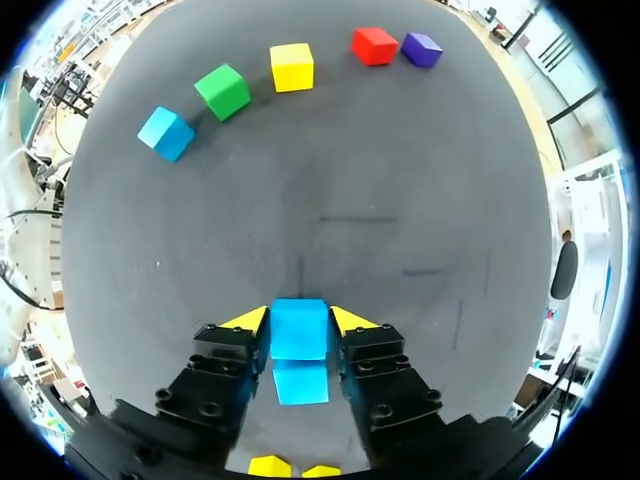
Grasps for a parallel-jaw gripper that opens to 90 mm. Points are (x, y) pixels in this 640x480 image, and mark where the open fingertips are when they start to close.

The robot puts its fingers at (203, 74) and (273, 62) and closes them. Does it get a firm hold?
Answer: No

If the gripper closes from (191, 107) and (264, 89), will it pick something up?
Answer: Yes

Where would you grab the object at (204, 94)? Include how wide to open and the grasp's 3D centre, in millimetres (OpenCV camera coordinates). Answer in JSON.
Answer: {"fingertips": [[198, 117], [252, 80]], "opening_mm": 53, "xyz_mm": [-64, -108, 135]}

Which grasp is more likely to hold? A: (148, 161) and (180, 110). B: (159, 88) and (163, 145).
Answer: A

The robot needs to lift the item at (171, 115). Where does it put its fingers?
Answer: [[166, 106], [180, 178]]

